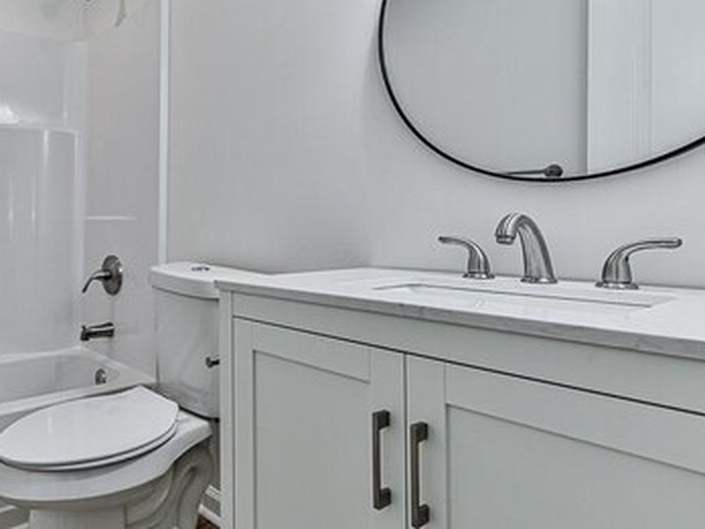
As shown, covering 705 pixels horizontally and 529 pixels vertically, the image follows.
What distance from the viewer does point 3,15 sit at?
2.51 meters

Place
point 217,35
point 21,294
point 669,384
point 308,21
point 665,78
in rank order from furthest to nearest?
1. point 21,294
2. point 217,35
3. point 308,21
4. point 665,78
5. point 669,384

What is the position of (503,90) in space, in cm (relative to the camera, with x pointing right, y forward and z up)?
(30, 127, 36)

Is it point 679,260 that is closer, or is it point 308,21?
point 679,260

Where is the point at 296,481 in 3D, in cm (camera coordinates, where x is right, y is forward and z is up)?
(-10, 106, -35)

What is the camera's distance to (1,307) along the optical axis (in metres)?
2.56

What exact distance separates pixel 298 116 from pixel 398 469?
106 centimetres

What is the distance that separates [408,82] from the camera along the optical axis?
1.40 metres

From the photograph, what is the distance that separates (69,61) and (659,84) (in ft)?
8.32

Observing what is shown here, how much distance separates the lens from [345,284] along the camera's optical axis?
3.71 ft

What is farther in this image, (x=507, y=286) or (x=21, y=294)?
(x=21, y=294)

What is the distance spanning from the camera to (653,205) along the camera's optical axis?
43.2 inches

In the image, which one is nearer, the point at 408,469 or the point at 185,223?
the point at 408,469

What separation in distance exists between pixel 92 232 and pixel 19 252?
321 mm

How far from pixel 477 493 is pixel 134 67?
213 cm

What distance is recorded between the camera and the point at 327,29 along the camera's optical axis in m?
1.58

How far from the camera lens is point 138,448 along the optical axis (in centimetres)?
154

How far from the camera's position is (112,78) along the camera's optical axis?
2509 millimetres

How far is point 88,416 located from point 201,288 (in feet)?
1.55

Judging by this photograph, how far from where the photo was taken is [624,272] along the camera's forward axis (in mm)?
1069

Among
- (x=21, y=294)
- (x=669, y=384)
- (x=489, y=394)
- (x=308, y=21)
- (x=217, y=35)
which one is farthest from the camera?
(x=21, y=294)

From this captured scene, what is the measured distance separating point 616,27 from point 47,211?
2.43 metres

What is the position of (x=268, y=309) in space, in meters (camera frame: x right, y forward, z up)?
(-0.15, 1.09, -0.07)
